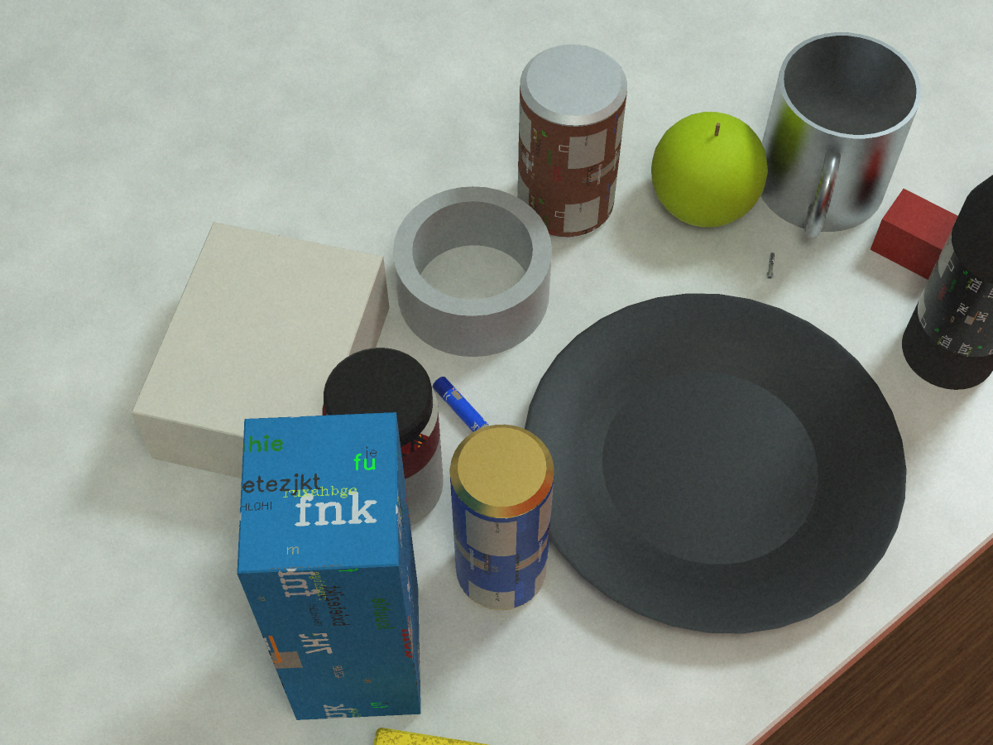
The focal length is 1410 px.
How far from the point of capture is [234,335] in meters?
0.840

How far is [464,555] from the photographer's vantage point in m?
0.765

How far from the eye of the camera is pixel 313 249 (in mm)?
872

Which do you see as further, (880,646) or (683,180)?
(880,646)

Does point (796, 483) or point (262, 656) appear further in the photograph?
point (796, 483)

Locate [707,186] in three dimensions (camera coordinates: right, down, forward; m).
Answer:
(0.135, -0.119, 0.901)

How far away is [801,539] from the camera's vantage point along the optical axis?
0.831 metres

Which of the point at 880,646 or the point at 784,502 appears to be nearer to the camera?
the point at 784,502

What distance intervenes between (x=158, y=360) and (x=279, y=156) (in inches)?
8.53

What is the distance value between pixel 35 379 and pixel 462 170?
0.318 m

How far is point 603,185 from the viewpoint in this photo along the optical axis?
0.910 m

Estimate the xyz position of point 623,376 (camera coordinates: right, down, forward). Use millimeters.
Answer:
(80, 2, 885)

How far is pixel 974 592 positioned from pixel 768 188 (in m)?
0.899

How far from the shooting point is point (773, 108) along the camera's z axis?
0.913 metres

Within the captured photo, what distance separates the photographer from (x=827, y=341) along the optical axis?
88.4cm

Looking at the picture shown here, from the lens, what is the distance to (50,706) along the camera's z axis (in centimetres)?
78.5

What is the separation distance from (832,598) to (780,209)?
285mm
